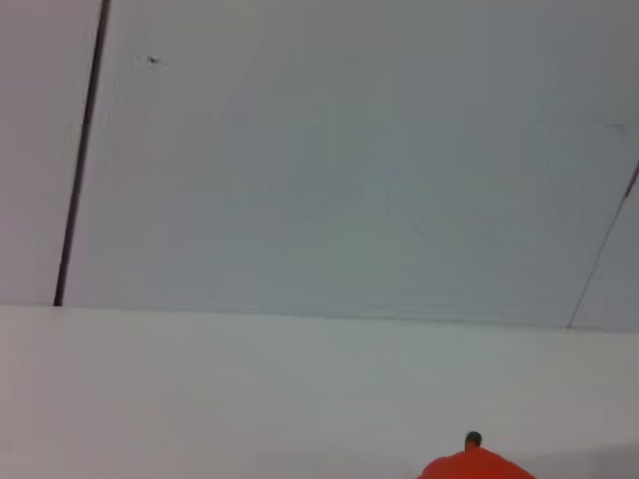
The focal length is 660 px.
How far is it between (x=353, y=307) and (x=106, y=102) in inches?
8.78

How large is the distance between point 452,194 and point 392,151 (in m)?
0.060

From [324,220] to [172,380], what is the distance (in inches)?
5.52

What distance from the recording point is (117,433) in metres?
0.328

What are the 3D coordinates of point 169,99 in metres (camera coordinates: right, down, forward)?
(-0.082, -0.077, 0.365)

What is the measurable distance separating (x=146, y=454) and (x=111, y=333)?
10.1cm

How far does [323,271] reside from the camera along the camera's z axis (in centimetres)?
45.6

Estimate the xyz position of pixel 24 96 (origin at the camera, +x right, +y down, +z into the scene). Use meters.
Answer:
(-0.149, -0.073, 0.340)

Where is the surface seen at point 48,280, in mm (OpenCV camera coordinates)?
(-160, 24, 394)

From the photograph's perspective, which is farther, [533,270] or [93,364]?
[533,270]

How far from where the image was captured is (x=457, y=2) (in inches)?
15.52

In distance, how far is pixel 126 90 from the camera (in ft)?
1.166

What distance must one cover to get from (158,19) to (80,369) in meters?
0.192

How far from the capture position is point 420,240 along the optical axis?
1.536 ft

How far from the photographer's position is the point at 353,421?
38.4cm

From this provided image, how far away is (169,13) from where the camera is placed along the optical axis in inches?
13.56

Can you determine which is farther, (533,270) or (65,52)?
(533,270)

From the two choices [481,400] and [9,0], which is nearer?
[9,0]

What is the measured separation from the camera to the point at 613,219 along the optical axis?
518 mm

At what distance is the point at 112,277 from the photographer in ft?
1.332

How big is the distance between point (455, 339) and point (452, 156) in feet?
0.484
